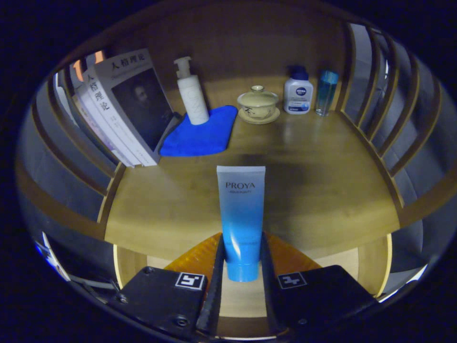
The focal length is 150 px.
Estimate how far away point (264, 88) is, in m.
0.278
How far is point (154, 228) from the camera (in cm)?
19.0
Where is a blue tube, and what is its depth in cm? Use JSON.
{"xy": [241, 219], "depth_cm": 12.2}
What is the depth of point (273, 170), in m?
0.234
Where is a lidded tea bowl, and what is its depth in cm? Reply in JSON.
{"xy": [258, 105], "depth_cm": 25.8}
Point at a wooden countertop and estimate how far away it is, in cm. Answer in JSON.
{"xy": [326, 190], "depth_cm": 20.4}
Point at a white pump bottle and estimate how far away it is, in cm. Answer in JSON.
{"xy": [191, 93], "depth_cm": 24.5}
